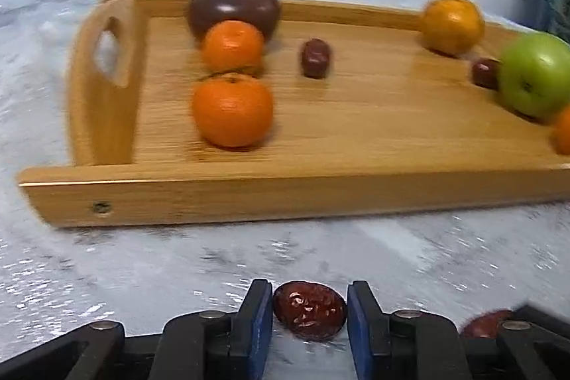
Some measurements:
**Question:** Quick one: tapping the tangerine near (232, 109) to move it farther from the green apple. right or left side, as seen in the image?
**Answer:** right

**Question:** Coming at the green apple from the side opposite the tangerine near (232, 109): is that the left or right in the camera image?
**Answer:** right

